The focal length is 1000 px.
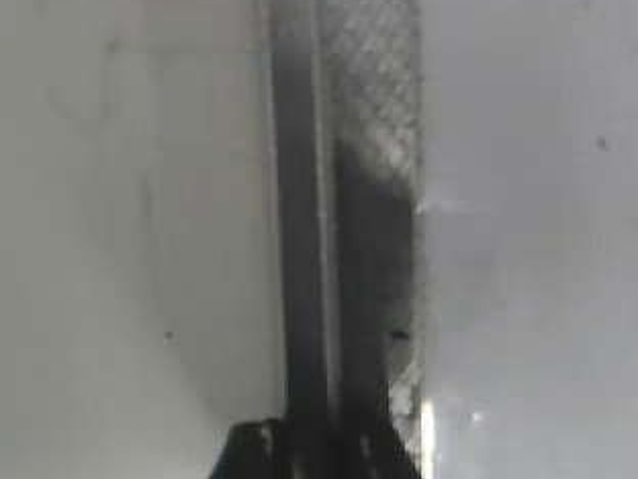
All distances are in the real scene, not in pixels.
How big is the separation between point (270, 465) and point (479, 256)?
33mm

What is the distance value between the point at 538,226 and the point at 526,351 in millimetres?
15

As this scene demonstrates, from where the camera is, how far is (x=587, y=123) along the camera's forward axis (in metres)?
0.114

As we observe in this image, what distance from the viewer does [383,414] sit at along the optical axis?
11.7cm

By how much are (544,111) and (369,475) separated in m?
0.045

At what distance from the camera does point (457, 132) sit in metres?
0.111

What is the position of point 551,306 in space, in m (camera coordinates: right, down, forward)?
(0.027, 0.008, 0.119)

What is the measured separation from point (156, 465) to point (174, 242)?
0.096 ft

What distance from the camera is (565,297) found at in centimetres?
11.9

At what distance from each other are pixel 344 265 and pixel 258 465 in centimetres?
2.4

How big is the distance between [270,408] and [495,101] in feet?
0.144

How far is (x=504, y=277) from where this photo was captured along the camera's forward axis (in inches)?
4.59

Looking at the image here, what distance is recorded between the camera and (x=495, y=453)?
0.123 metres

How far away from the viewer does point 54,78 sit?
0.107m

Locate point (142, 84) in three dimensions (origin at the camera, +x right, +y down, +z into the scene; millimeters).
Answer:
(-19, -16, 106)

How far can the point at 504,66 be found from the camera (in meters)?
0.111

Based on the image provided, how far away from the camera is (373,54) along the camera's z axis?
0.105 metres

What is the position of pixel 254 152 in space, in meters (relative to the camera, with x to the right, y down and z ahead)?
(-0.007, -0.009, 0.107)
